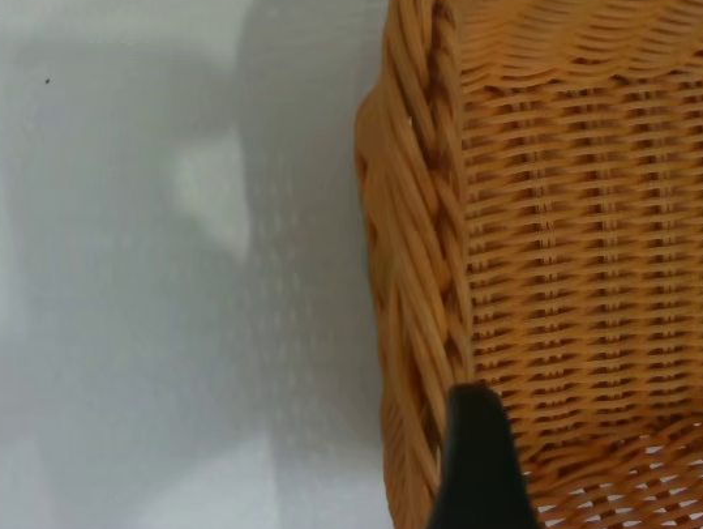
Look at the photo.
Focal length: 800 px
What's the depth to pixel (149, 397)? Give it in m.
0.239 m

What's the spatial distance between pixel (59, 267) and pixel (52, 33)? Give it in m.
0.065 m

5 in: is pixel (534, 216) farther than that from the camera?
yes

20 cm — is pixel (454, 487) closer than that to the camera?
yes

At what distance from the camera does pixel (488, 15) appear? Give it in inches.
8.2 in

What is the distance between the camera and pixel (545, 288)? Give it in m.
0.260 m

